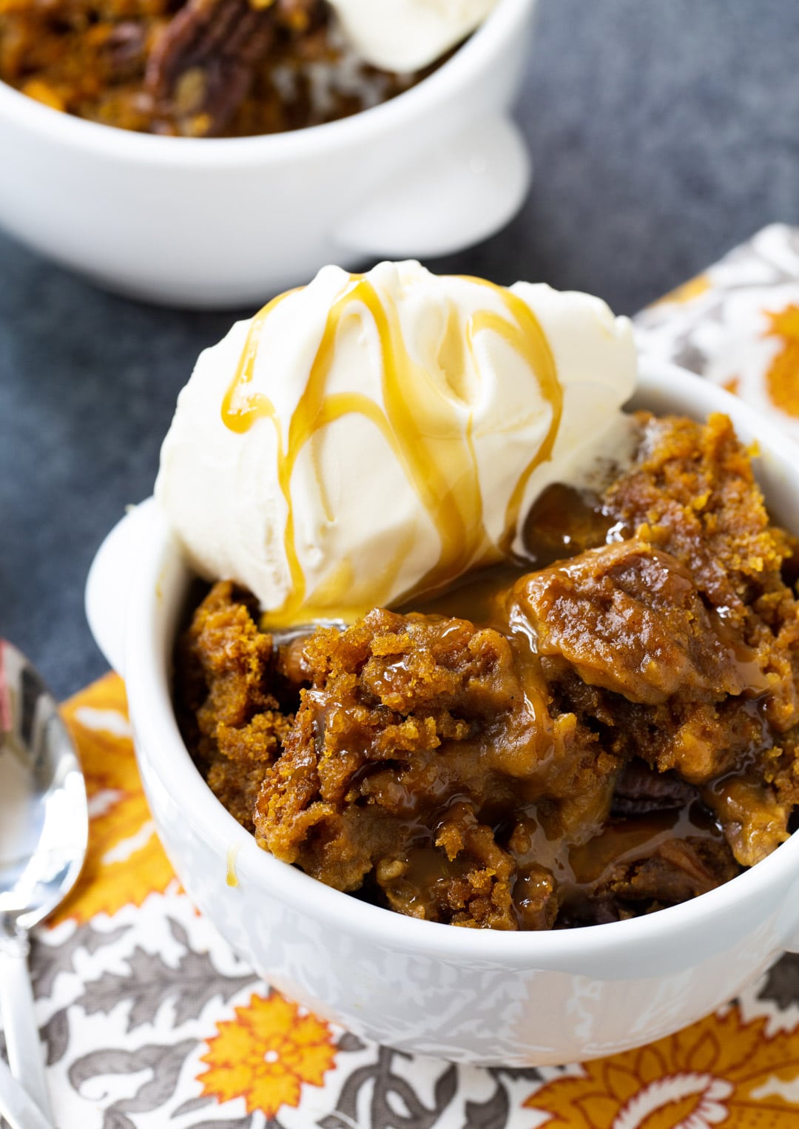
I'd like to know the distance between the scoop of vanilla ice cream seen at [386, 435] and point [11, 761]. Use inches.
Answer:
3.7
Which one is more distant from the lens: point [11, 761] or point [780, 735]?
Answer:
point [11, 761]
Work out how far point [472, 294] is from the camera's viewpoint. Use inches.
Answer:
11.4
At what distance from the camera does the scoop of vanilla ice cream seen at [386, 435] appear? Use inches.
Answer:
11.1
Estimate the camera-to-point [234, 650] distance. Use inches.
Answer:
11.1
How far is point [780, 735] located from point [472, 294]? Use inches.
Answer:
3.0
